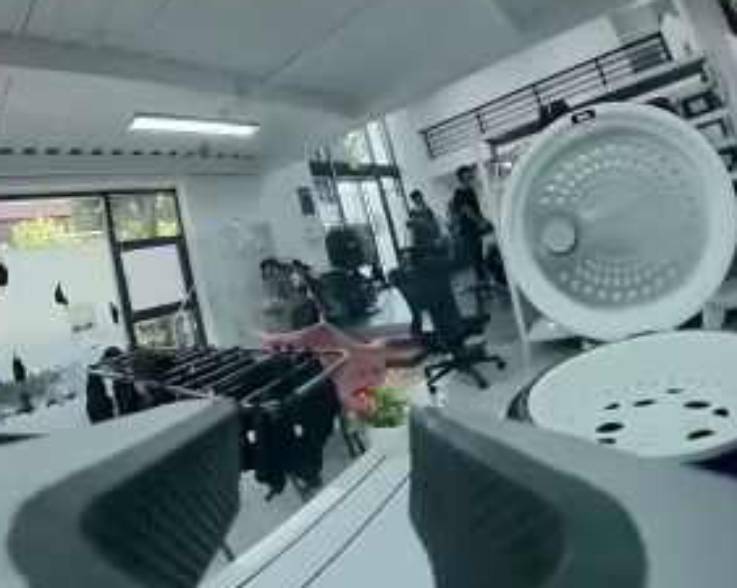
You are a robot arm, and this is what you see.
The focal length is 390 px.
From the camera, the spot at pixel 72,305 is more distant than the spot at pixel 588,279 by 304 cm.
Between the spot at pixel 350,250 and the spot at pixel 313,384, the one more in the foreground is the spot at pixel 313,384.
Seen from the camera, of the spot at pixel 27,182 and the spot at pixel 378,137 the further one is the spot at pixel 378,137.
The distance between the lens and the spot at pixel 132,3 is 163 cm.
